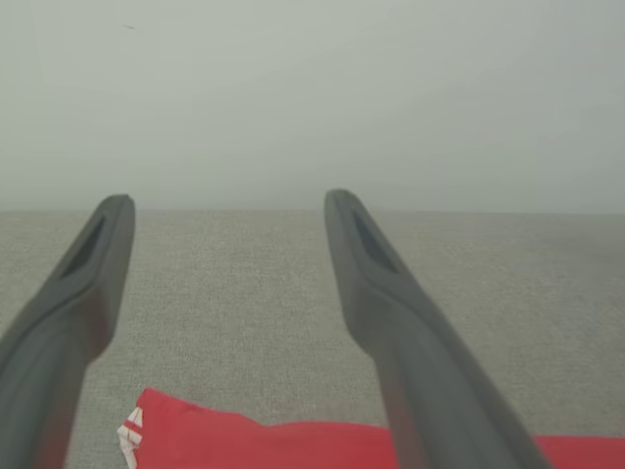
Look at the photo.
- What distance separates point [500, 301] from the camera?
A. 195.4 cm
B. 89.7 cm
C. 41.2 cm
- C
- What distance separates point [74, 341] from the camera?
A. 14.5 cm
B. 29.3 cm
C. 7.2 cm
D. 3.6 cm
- C
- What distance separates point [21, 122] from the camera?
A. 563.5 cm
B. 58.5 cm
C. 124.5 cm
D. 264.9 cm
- B
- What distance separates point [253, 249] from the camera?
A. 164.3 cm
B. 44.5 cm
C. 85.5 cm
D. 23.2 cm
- B
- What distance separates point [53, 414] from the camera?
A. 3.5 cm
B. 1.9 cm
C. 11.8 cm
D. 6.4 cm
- D
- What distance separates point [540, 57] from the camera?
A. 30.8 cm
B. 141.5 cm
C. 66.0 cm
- C
